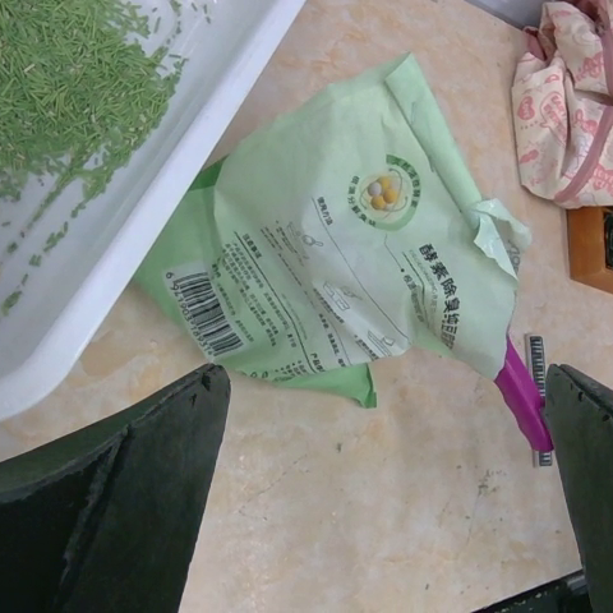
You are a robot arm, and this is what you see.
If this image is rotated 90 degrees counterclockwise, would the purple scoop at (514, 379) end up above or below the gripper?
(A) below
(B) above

(B)

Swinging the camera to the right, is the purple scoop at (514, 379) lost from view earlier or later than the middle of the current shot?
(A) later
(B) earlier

(A)

